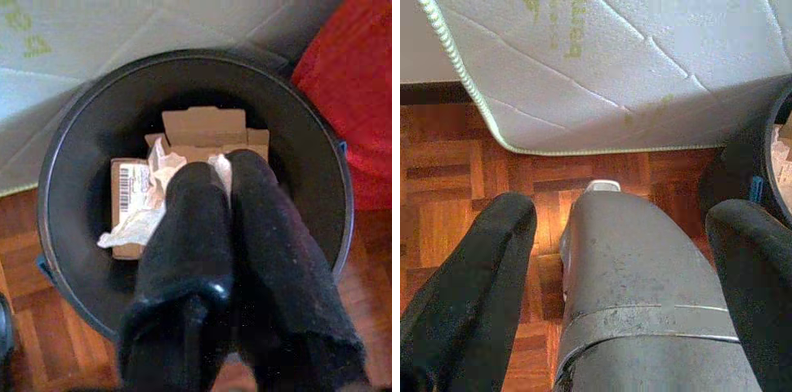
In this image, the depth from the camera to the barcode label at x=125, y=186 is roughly 418 millimeters.
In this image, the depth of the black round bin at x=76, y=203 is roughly 359 millimeters.
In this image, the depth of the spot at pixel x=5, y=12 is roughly 199 millimeters.
